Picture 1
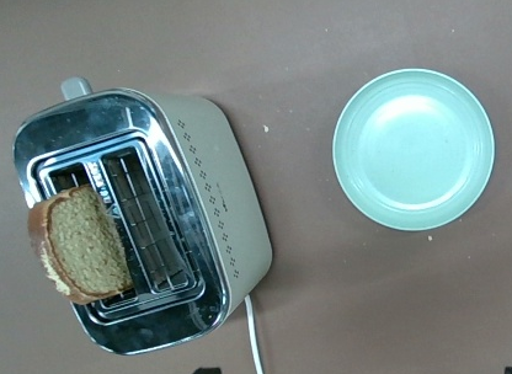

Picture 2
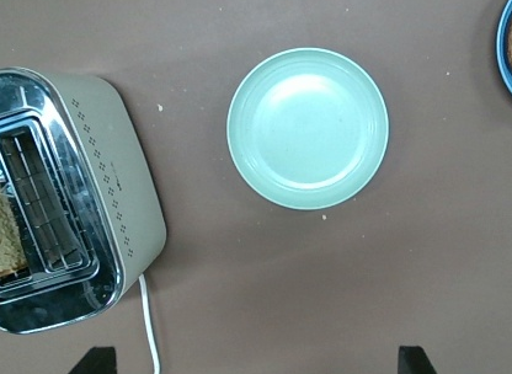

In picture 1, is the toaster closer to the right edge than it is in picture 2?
yes
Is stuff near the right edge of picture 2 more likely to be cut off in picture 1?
yes
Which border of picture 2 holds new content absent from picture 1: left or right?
right
